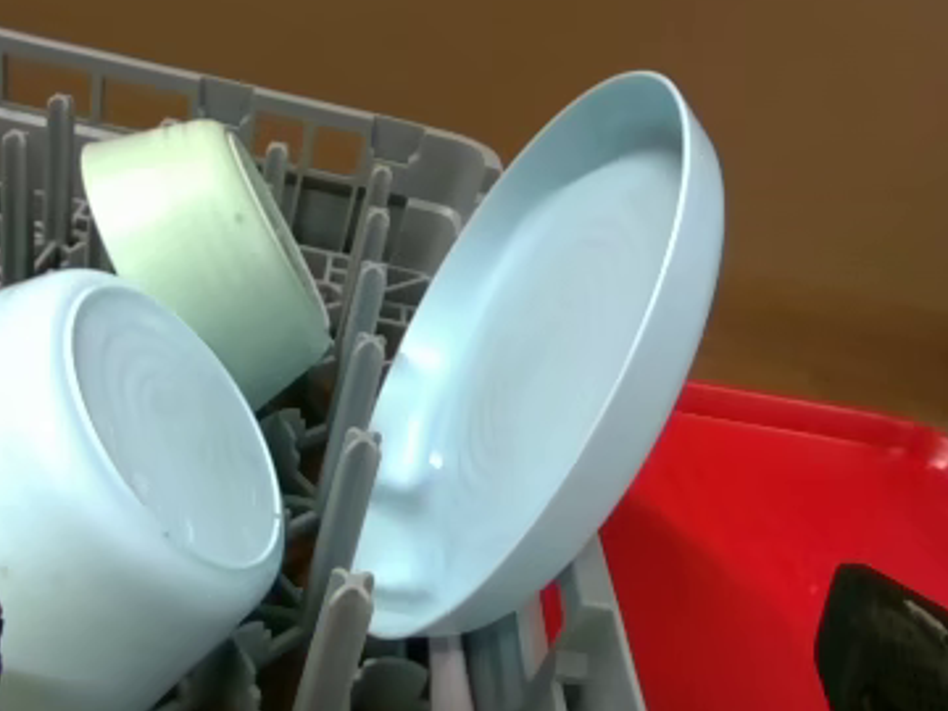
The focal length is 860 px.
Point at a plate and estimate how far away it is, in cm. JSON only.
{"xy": [541, 369], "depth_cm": 28.3}
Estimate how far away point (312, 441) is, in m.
0.35
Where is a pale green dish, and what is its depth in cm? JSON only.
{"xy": [193, 230], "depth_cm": 26.9}
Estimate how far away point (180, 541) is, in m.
0.18
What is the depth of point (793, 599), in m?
0.36
